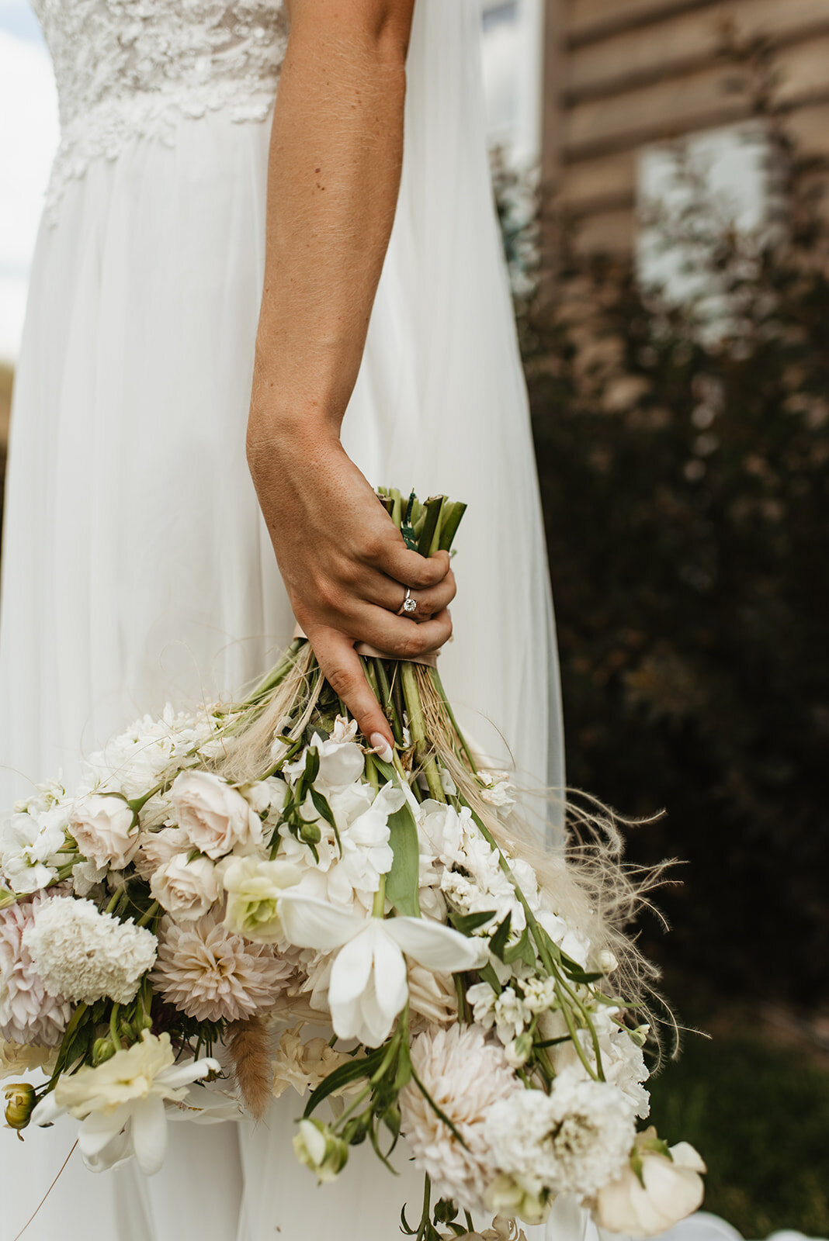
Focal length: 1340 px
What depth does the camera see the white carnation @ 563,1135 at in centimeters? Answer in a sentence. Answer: The distance from the camera to the white carnation @ 563,1135 is 62.6 centimetres.
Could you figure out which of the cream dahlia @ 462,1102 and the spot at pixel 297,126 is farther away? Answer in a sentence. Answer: Comparing the cream dahlia @ 462,1102 with the spot at pixel 297,126, the object at greater depth is the spot at pixel 297,126.
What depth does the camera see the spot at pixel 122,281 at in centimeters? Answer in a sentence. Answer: The depth of the spot at pixel 122,281 is 98.5 centimetres.
